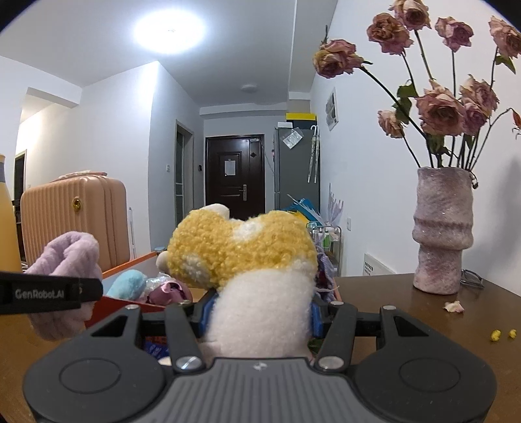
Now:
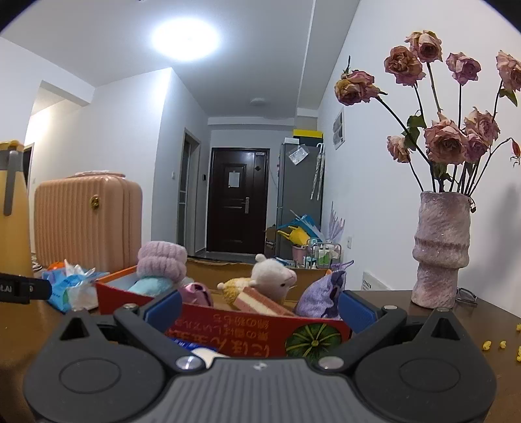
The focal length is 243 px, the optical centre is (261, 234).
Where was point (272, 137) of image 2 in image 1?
[265, 122]
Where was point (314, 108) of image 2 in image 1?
[306, 90]
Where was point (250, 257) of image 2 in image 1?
hidden
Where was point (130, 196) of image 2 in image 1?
[111, 194]
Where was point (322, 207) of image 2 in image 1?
[320, 190]
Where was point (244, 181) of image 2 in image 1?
[240, 168]
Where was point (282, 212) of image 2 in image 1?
[280, 198]
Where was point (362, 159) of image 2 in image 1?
[356, 139]
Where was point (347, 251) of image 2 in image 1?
[347, 233]
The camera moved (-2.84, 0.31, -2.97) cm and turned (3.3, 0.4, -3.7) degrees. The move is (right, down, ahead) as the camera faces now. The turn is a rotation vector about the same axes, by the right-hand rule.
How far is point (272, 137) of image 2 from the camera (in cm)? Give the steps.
Match in image 1: (265, 122)
Lens distortion: too large to triangulate
Depth ≈ 452.1 cm
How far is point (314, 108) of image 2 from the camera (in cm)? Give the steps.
Match in image 1: (306, 90)
Lens distortion: too large to triangulate
Depth ≈ 334.3 cm
